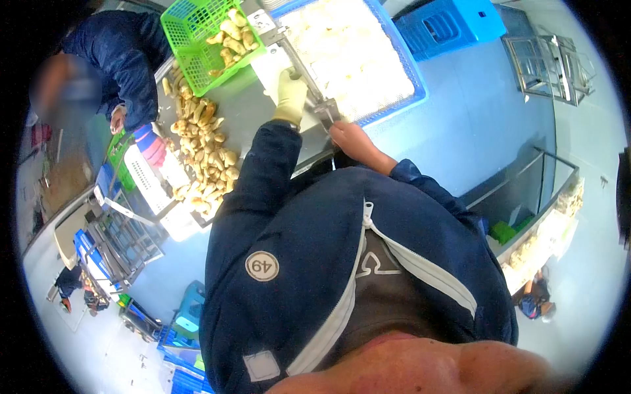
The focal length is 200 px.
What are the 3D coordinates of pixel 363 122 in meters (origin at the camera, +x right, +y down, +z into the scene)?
(0.142, -0.294, 0.737)

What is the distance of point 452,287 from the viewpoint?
0.122 m

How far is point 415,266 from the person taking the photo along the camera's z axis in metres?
0.139

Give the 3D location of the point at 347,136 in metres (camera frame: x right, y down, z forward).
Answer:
(0.042, -0.126, 0.401)

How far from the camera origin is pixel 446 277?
12.6cm

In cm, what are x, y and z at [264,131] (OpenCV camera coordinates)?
(-12.0, -12.7, 35.7)

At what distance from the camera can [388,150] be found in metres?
1.361

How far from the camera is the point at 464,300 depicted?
4.65 inches

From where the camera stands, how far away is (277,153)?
1.117ft

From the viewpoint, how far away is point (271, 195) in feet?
1.068

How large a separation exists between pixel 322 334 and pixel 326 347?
0.036 feet

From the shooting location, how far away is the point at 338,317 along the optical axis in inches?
4.99

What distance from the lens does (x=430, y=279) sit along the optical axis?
12.8 cm
